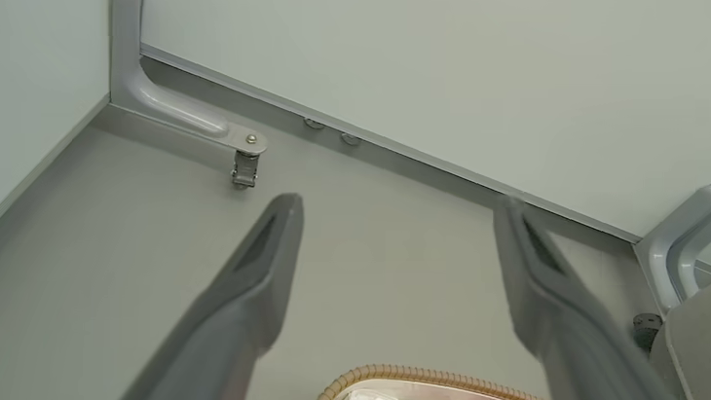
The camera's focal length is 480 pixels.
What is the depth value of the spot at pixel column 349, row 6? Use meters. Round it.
0.63 meters.
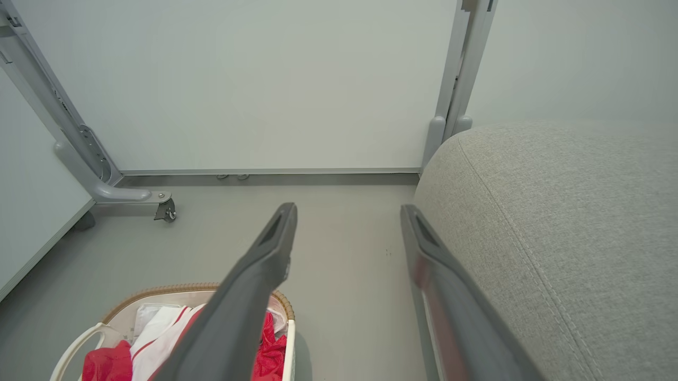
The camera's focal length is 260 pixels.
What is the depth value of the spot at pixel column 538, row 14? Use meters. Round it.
0.51 meters.
